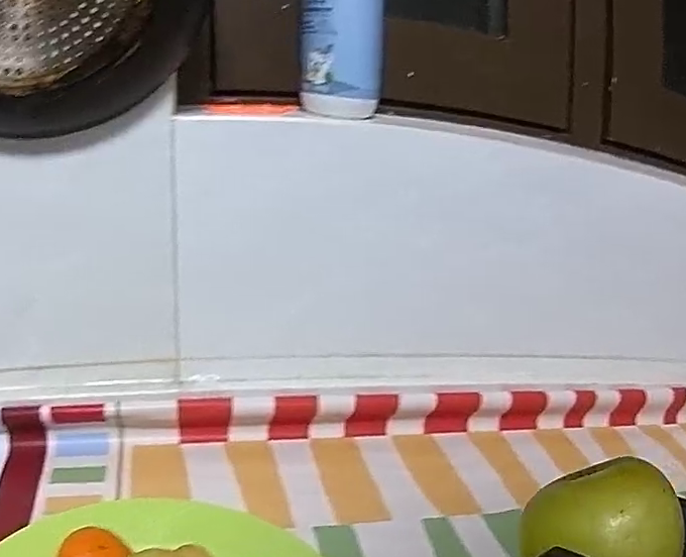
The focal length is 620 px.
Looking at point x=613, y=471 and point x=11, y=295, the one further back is point x=11, y=295.
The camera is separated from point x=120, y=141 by 40.7 centimeters.
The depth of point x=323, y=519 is 39.0 centimeters.
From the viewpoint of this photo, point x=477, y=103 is 55.1 centimeters away.
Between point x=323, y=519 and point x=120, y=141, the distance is 29.3 centimeters.
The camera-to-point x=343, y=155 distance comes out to 45.7 centimeters.
